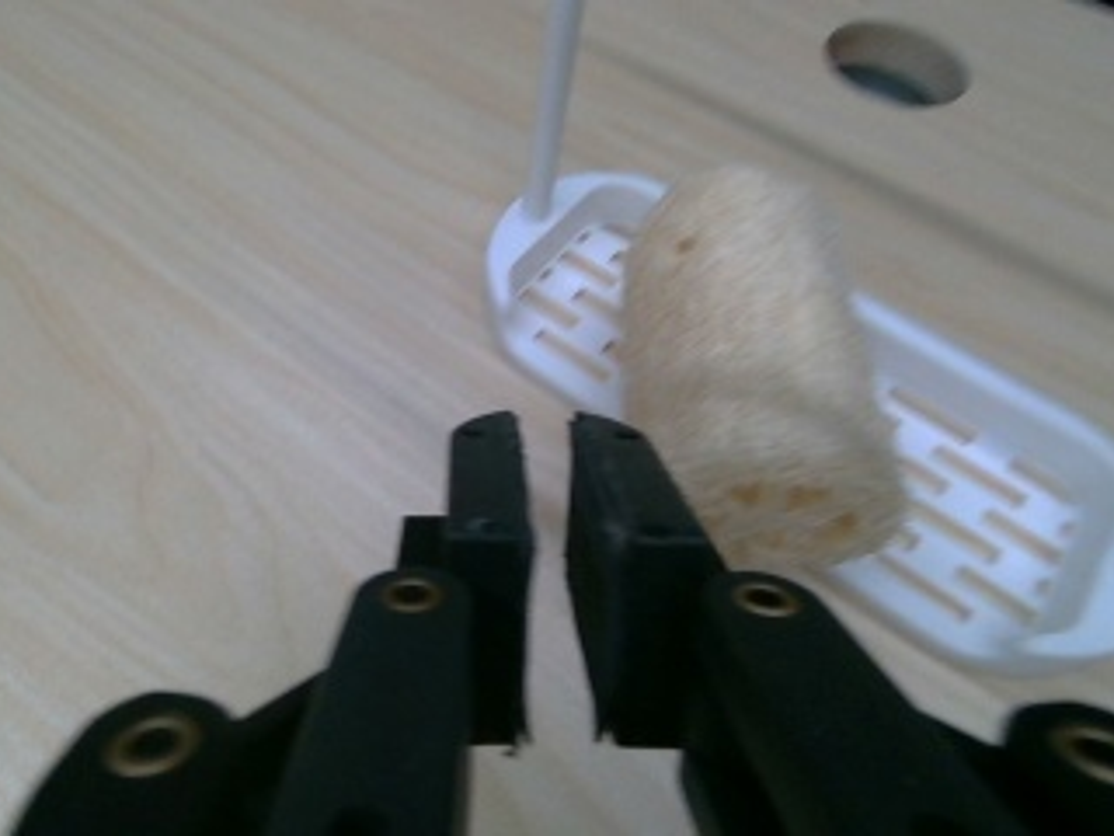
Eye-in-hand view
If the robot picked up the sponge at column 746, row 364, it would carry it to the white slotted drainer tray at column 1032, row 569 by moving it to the right in the frame.
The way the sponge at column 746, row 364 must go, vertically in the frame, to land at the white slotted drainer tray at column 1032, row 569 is down.
